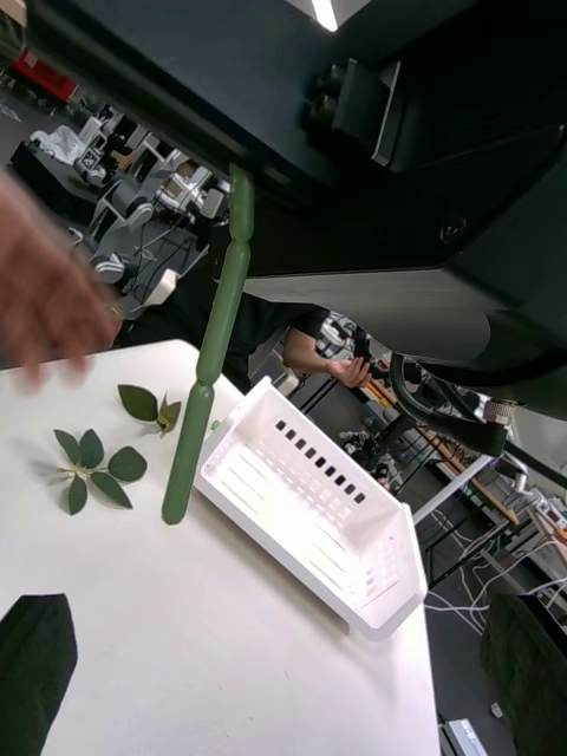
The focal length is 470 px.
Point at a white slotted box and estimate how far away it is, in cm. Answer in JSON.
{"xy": [272, 470], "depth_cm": 82.8}
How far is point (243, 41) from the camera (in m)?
0.107
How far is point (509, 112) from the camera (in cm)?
8.9
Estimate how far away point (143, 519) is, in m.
0.532
